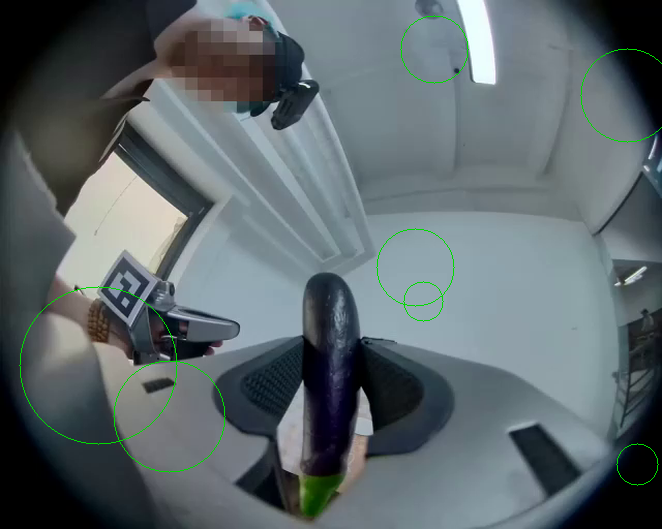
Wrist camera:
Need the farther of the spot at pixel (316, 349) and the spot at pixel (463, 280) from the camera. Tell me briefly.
I'd go with the spot at pixel (463, 280).

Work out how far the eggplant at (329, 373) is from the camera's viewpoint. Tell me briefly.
The eggplant at (329, 373) sits about 0.3 feet away.

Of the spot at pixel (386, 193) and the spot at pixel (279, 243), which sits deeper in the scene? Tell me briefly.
It would be the spot at pixel (386, 193).

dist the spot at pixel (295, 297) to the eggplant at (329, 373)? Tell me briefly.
The distance is about 4.2 feet.

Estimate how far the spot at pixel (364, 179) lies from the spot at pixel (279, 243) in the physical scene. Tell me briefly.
approx 6.9 feet

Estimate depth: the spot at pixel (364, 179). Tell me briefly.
8.2 feet, roughly.

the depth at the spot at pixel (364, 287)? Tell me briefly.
I'd say 4.7 feet.

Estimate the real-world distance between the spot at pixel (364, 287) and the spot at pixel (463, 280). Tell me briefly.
About 2.9 feet apart.

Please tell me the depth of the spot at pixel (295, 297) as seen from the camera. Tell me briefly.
Depth: 4.3 feet.

